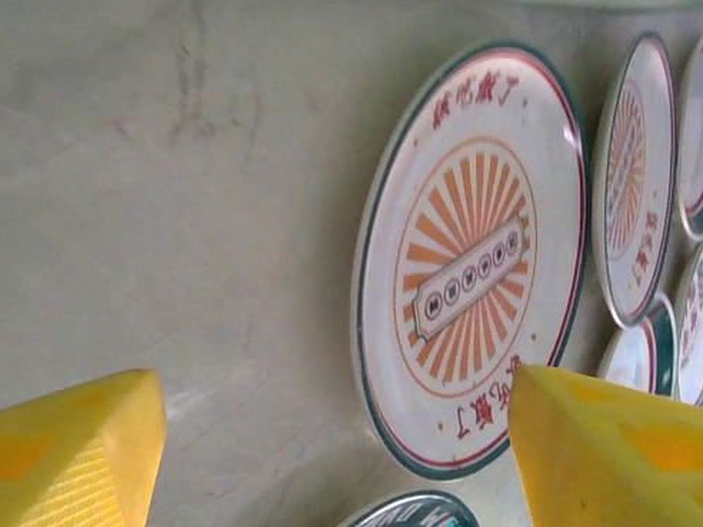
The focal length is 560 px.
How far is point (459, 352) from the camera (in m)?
0.245
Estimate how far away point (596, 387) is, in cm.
8.0
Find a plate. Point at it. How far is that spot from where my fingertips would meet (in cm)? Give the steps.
Where the fingertips would meet: pixel (335, 398), depth ≈ 9.3 cm
Plate: pixel (473, 234), depth ≈ 24.2 cm
Ahead = object depth − fingertip depth = 24.2 − 9.3 = 14.9 cm
Right of the fingertips ≈ 6.1 cm
Down from the fingertips ≈ -1.4 cm
Distance = √(ahead² + right² + down²) = √(14.9² + 6.1² + (-1.4)²) = 16.2 cm
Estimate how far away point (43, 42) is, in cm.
12.0
